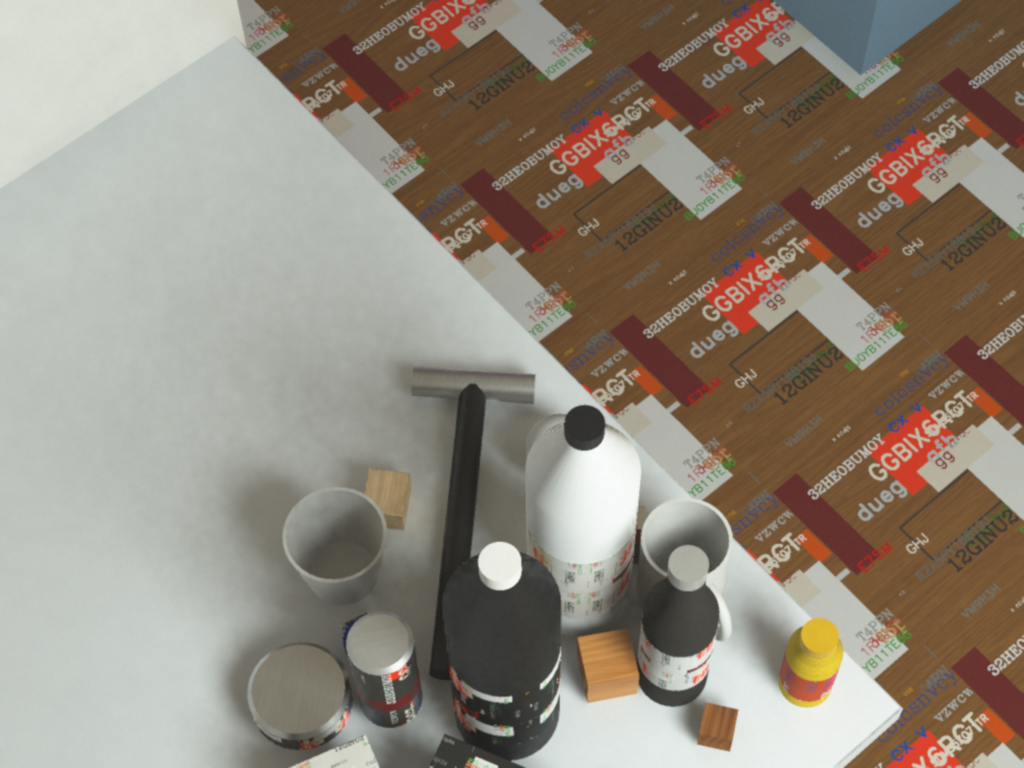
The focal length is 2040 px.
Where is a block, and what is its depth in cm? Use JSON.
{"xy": [390, 495], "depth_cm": 176.5}
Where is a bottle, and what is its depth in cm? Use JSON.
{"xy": [584, 516], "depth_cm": 152.6}
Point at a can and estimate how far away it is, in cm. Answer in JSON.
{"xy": [385, 669], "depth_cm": 158.1}
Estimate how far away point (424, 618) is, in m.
1.74
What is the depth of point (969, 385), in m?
2.69
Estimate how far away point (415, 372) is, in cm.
182.8
